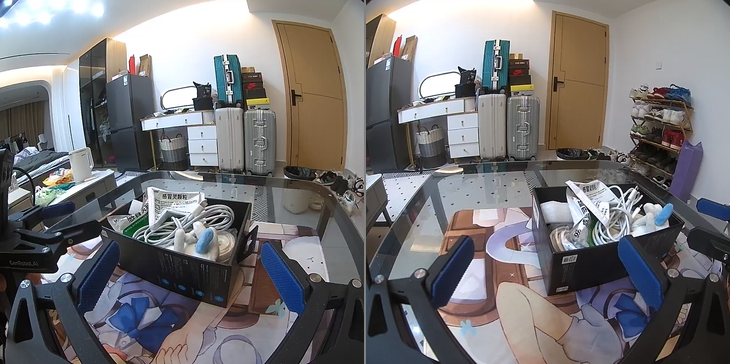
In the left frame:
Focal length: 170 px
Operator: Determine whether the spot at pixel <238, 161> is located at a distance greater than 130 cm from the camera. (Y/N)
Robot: Y
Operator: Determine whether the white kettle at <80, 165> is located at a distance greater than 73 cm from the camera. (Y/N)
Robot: Y
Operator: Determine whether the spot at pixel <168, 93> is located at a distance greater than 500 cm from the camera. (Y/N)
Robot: N
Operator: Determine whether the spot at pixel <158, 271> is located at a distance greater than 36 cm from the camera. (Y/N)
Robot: N
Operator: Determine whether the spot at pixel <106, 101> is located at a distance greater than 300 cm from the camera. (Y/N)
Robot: N
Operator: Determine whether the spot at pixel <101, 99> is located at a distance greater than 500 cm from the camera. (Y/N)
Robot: N
